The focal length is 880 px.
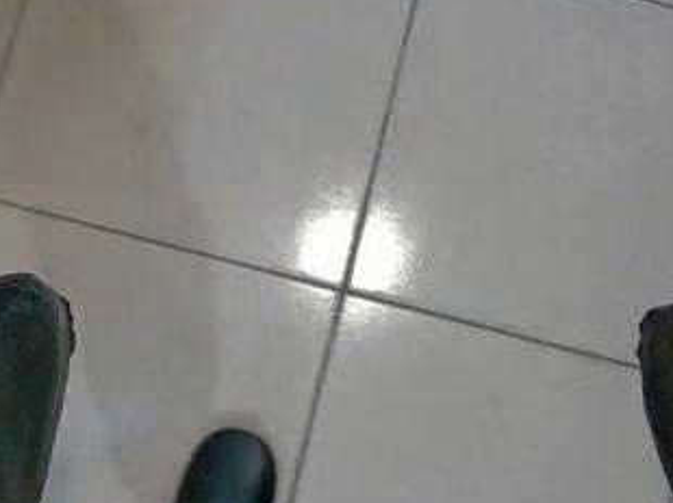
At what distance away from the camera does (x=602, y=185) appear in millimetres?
701

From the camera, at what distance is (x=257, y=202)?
2.177ft

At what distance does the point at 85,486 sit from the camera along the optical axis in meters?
0.630

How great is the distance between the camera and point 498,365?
673 millimetres

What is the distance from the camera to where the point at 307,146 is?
672mm

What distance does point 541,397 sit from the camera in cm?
67.5

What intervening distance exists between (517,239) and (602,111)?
12.3 cm

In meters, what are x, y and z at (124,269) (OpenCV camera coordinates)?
(-0.159, 0.014, 0.646)

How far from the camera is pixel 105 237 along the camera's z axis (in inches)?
25.43

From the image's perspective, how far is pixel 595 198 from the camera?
700 mm

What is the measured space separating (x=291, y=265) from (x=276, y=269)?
12mm

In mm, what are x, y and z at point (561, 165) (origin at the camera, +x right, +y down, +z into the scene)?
(172, -66, 698)

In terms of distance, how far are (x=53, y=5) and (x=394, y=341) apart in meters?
0.363

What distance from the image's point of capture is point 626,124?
0.709 meters

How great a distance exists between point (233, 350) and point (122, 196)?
14.2 cm

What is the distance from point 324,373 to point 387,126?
195mm

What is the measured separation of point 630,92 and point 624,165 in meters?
0.059

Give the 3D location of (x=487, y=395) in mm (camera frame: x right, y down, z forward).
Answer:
(112, 109, 669)
